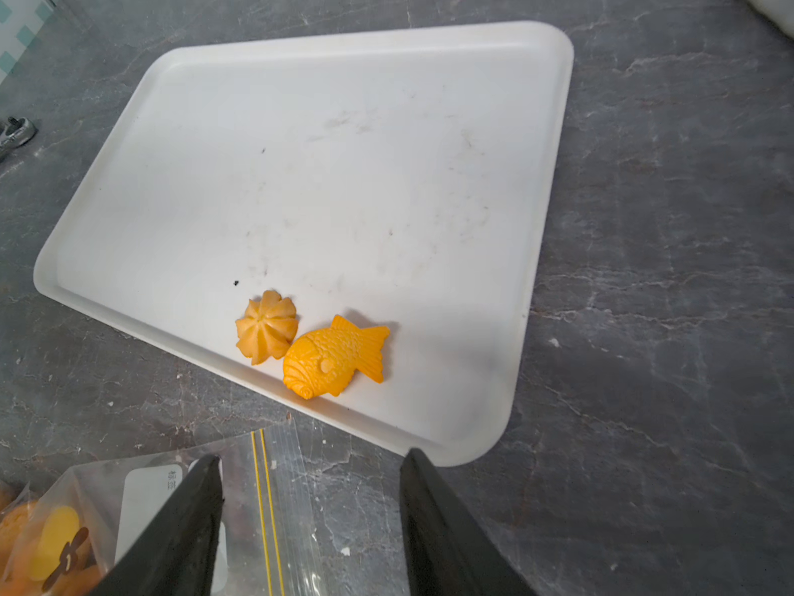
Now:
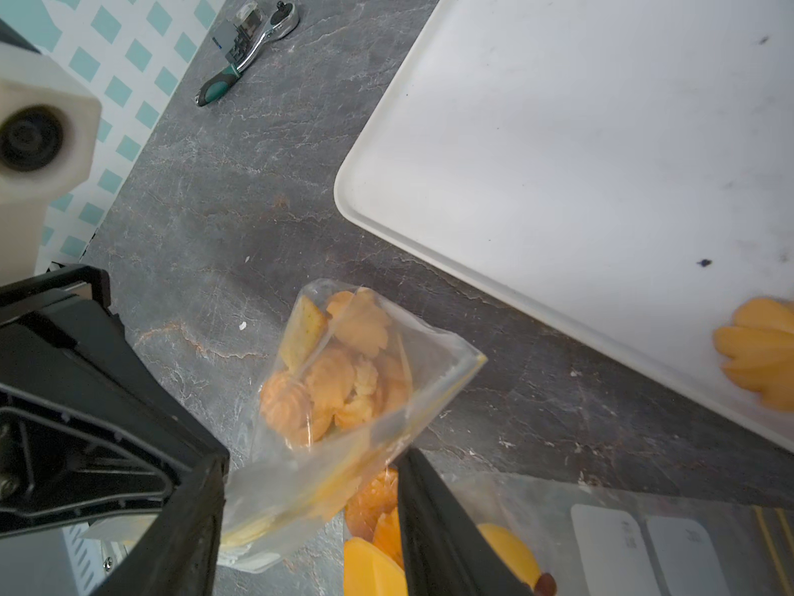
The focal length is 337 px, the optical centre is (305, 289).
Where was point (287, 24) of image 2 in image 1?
[23, 135]
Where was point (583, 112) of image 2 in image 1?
[191, 195]
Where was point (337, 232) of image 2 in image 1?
[44, 306]
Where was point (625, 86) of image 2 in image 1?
[210, 177]
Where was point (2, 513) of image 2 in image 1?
moved
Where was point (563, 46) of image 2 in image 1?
[185, 153]
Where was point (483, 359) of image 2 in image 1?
[128, 383]
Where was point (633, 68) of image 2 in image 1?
[214, 167]
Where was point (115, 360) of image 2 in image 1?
moved
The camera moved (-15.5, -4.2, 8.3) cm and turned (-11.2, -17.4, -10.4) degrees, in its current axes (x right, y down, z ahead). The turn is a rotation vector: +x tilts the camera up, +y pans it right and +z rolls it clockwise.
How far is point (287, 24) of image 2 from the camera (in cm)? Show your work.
In image 1: (23, 135)
Lens distortion: small, but non-square pixels can throw off triangulation
Depth by eye ≈ 37.4 cm
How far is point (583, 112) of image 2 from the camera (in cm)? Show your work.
In image 1: (191, 195)
Lens distortion: small, but non-square pixels can throw off triangulation
Depth by eye ≈ 19.8 cm
